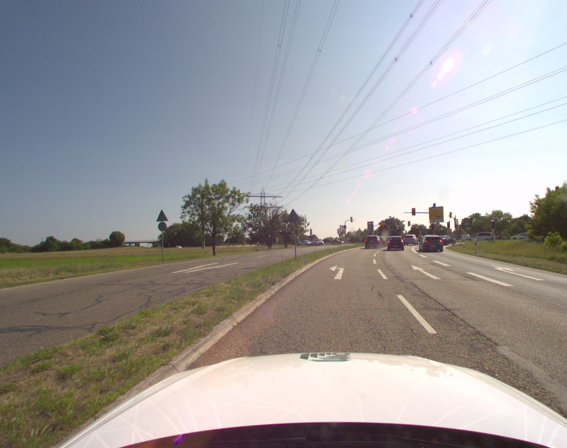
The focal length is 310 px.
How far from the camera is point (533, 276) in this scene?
967cm

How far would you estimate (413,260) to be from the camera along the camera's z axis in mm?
17151

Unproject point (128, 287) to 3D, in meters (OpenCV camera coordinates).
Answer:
(-4.85, 2.00, 10.37)

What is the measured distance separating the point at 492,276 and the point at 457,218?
63.3 metres

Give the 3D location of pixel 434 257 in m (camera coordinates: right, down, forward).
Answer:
(9.99, 2.17, 19.04)

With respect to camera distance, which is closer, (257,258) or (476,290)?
(476,290)

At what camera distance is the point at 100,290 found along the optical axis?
9.94m

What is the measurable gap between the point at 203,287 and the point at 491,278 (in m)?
9.38

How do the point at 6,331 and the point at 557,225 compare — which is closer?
the point at 6,331

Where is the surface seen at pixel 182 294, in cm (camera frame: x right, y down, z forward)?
(-264, 188, 856)

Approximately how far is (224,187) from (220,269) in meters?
17.0

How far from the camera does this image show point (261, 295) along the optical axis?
24.7 feet

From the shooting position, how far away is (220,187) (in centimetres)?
2896

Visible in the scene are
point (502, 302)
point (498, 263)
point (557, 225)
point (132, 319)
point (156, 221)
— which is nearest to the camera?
point (132, 319)

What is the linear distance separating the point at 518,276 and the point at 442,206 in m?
45.5

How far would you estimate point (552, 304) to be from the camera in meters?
5.74

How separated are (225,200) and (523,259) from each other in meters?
24.2

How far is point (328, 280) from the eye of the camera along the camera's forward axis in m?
10.3

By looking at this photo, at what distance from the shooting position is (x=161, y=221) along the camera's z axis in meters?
20.7

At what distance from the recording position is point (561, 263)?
1280 centimetres

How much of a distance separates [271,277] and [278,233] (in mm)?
34538

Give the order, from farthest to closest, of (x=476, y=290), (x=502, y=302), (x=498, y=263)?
1. (x=498, y=263)
2. (x=476, y=290)
3. (x=502, y=302)

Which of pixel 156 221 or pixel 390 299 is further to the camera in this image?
pixel 156 221
